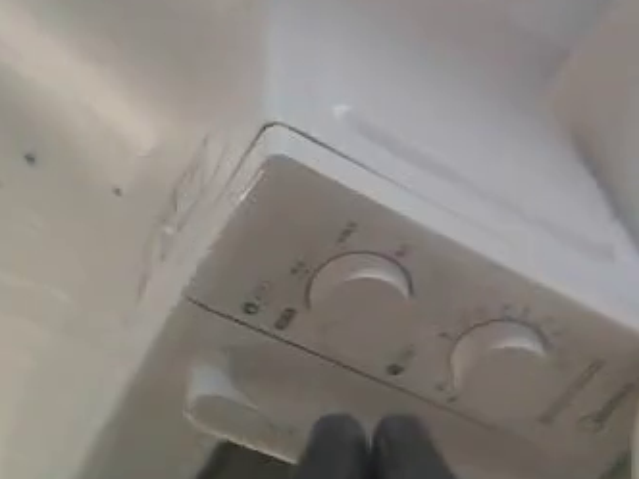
[request] Is the separation between pixel (x=416, y=474) and the camera under 5 in? (Y/N)
[reply] Y
[request] Is the separation between pixel (x=230, y=347) and the camera under 30 in? (Y/N)
[reply] Y
[request] Is the separation between pixel (x=407, y=247) and the camera under 7 in? (Y/N)
[reply] N
[request] Is the separation between pixel (x=441, y=345) and the camera under 10 in? (Y/N)
[reply] N
